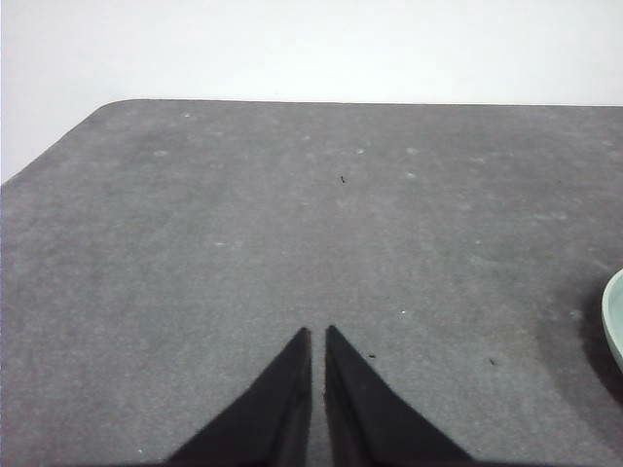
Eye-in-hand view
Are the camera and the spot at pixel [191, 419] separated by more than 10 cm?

Yes

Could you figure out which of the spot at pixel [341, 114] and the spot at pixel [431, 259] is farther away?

The spot at pixel [341, 114]

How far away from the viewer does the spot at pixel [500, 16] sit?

65.1 cm

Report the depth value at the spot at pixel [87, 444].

21.8 cm

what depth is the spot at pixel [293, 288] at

32.1 cm

